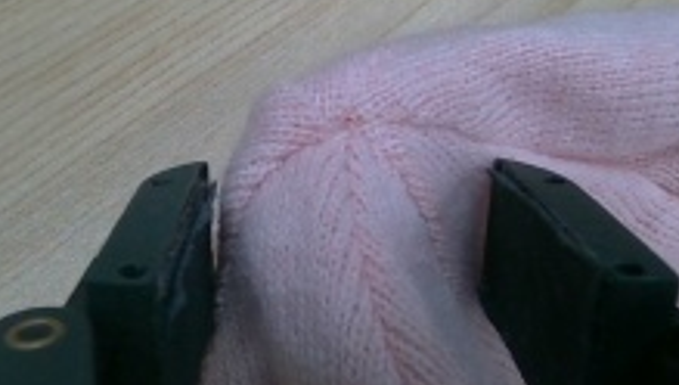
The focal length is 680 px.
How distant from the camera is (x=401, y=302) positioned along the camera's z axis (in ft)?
0.276

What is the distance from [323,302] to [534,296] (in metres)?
0.026

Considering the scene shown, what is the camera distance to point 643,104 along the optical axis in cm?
10.2

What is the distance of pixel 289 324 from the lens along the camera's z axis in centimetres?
8.6

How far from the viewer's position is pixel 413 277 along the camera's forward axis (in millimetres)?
87

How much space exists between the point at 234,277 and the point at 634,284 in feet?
0.165

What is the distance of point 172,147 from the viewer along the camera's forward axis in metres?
0.131

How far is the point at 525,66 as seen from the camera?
0.101 m

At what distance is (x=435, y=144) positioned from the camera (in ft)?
0.329

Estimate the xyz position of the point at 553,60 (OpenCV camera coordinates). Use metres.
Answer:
(0.031, -0.019, 0.101)

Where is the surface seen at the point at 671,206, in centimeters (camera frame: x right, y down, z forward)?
(5.3, 0.2, 11.4)

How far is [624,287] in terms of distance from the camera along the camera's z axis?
7.1 cm

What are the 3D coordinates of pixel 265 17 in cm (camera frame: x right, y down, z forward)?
(-1.6, -3.8, 14.3)

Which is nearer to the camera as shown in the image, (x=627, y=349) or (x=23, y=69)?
(x=627, y=349)

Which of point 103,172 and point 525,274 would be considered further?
point 103,172

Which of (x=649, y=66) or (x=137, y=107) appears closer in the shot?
(x=649, y=66)

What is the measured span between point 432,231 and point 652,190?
41 millimetres

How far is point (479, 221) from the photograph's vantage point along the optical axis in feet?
0.332

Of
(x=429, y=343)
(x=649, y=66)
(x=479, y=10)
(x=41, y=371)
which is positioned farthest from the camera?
(x=479, y=10)

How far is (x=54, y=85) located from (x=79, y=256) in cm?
3.6

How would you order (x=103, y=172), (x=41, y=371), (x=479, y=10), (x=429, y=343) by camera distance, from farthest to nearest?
(x=479, y=10) → (x=103, y=172) → (x=429, y=343) → (x=41, y=371)

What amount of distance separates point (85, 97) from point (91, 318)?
0.075m

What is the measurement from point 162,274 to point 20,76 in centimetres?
8.2
